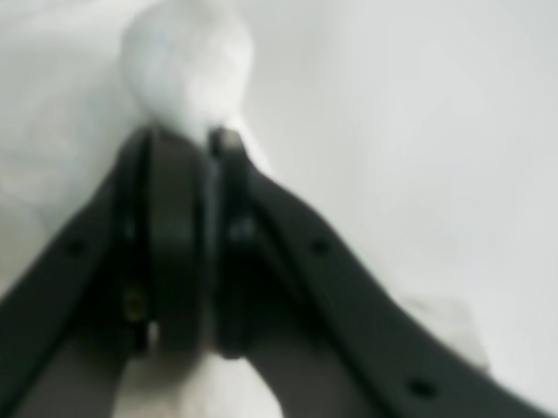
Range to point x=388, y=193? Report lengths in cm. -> 23.1 centimeters
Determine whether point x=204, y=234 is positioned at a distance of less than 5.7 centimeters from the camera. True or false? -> False
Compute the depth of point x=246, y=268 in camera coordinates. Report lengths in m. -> 0.098 meters
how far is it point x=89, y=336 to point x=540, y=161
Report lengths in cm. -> 21.9 centimeters
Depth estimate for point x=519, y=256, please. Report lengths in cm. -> 23.3 centimeters
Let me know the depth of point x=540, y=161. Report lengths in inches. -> 9.6 inches
